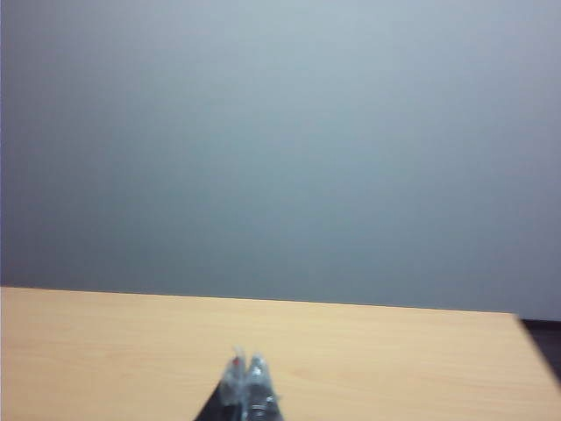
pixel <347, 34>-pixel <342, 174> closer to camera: Pixel <347, 34>
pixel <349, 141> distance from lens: 70.8 centimeters
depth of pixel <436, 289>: 84.8 centimeters
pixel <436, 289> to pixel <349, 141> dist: 38.4 centimeters
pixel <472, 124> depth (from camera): 68.7 centimeters
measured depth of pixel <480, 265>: 81.4 centimeters
